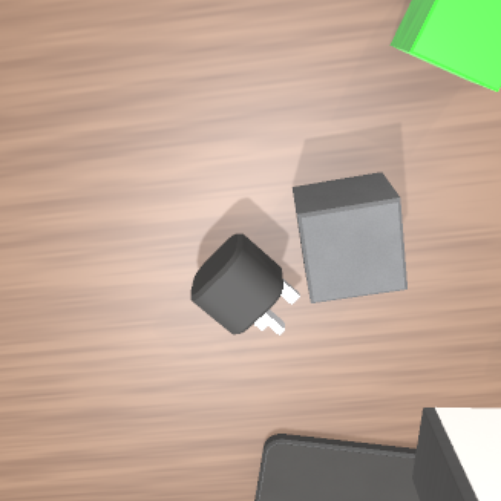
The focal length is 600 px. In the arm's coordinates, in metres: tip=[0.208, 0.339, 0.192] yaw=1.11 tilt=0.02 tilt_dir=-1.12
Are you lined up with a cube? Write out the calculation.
Cube: pixel (351, 238)
Spot straight below the gripper: (230, 179)
Error right in the image ≈ 0.055 m
Error up in the image ≈ -0.013 m
Image right, in the arm's axes = (cos(yaw), sin(yaw)) = (cos(1.11), sin(1.11)) = (0.445, 0.896)
Image up, in the arm's axes = (-sin(yaw), cos(yaw)) = (-0.896, 0.445)
Move = error right · image right + error up · image up = 0.055 · (0.445, 0.896) + (-0.013) · (-0.896, 0.445) = (0.036, 0.043) m
Goal = tip + move = (0.208, 0.339) + (0.036, 0.043) = (0.244, 0.382) m
Distance to move = √(0.036² + 0.043²) = 0.056 m
Lined up (within 0.02 m)? 0.056 ≥ 0.02, so no
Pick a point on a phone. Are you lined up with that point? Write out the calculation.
Phone: pixel (340, 492)
Spot straight below the gripper: (230, 179)
Error right in the image ≈ 0.070 m
Error up in the image ≈ -0.192 m
Image right, in the arm's axes = (cos(yaw), sin(yaw)) = (cos(1.11), sin(1.11)) = (0.445, 0.896)
Image up, in the arm's axes = (-sin(yaw), cos(yaw)) = (-0.896, 0.445)
Move = error right · image right + error up · image up = 0.070 · (0.445, 0.896) + (-0.192) · (-0.896, 0.445) = (0.203, -0.023) m
Goal = tip + move = (0.208, 0.339) + (0.203, -0.023) = (0.411, 0.316) m
Distance to move = √(0.203² + (-0.023)²) = 0.204 m
Lined up (within 0.02 m)? 0.204 ≥ 0.02, so no
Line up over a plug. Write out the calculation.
Plug: pixel (241, 287)
Spot straight below the gripper: (230, 179)
Error right in the image ≈ 0.008 m
Error up in the image ≈ -0.041 m
Image right, in the arm's axes = (cos(yaw), sin(yaw)) = (cos(1.11), sin(1.11)) = (0.445, 0.896)
Image up, in the arm's axes = (-sin(yaw), cos(yaw)) = (-0.896, 0.445)
Move = error right · image right + error up · image up = 0.008 · (0.445, 0.896) + (-0.041) · (-0.896, 0.445) = (0.040, -0.011) m
Goal = tip + move = (0.208, 0.339) + (0.040, -0.011) = (0.248, 0.328) m
Distance to move = √(0.040² + (-0.011)²) = 0.041 m
Lined up before moving (within 0.02 m)? 0.041 ≥ 0.02, so no
